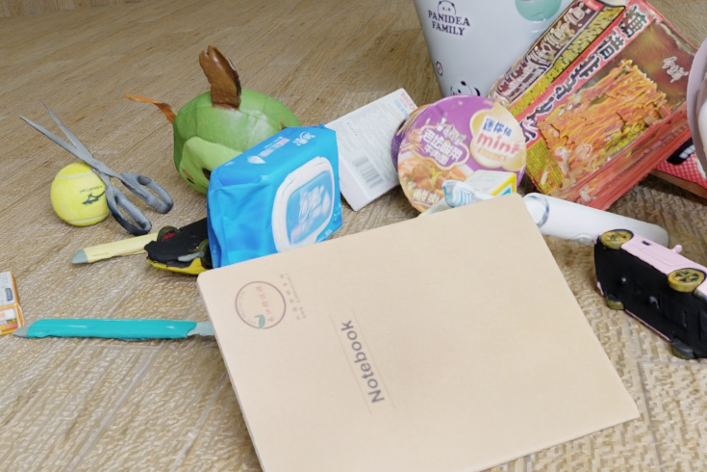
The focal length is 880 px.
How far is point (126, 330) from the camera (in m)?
0.640
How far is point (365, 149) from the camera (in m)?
0.863
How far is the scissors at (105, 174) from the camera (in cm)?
86.8
